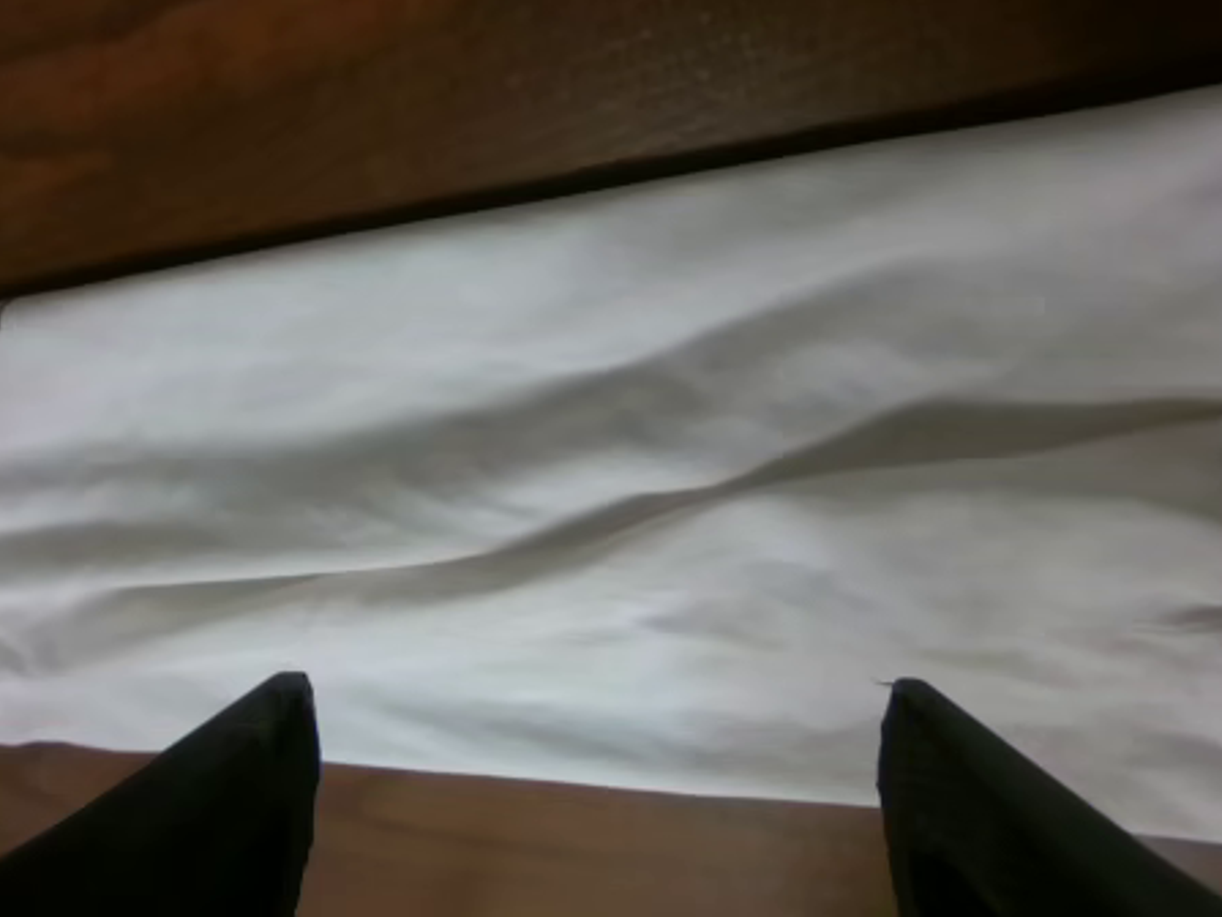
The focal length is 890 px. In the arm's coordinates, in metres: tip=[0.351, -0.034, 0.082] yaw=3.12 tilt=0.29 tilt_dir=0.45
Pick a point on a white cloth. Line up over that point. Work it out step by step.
White cloth: pixel (969, 410)
Spot straight below the gripper: (728, 354)
Error right in the image ~ 0.045 m
Error up in the image ~ -0.003 m
Image right, in the arm's axes = (cos(yaw), sin(yaw)) = (cos(3.12), sin(3.12)) = (-1.000, 0.022)
Image up, in the arm's axes = (-sin(yaw), cos(yaw)) = (-0.022, -1.000)
Move = error right * image right + error up * image up = 0.045 * (-1.000, 0.022) + (-0.003) * (-0.022, -1.000) = (-0.045, 0.004) m
Target = tip + move = (0.351, -0.034) + (-0.045, 0.004) = (0.306, -0.030) m
Distance to move = sqrt((-0.045)**2 + 0.004**2) = 0.045 m
Lined up before moving (within 0.02 m)? 0.045 >= 0.02, so no
